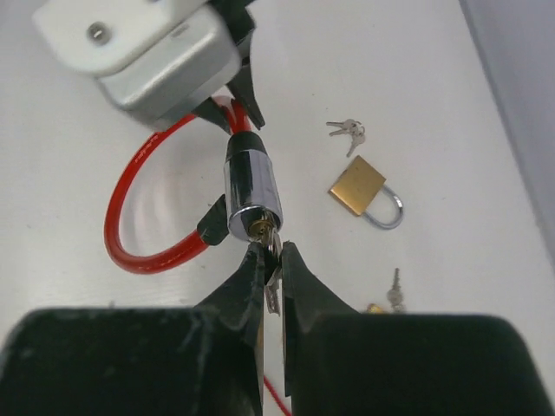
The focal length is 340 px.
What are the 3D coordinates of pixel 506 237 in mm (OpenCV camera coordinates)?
(326, 39, 479)

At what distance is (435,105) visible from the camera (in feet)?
1.659

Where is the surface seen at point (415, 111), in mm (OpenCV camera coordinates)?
(202, -146, 495)

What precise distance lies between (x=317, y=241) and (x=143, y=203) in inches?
8.31

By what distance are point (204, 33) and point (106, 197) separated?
0.334m

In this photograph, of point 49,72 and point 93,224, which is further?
point 49,72

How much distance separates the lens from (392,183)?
1.508ft

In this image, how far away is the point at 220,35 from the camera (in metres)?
0.098

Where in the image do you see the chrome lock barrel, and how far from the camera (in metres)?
(249, 190), 0.151 metres

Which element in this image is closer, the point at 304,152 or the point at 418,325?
the point at 418,325

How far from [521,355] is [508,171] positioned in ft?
1.903

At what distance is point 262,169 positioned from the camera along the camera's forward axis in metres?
0.162

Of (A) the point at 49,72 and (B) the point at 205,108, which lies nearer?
(B) the point at 205,108

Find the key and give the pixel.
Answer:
(273, 295)

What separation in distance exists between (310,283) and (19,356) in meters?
0.073

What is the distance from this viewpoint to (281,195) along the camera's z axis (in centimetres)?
42.2

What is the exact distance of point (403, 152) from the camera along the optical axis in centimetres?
47.4

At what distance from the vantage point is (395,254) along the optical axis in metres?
0.437

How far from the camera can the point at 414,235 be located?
1.473 feet
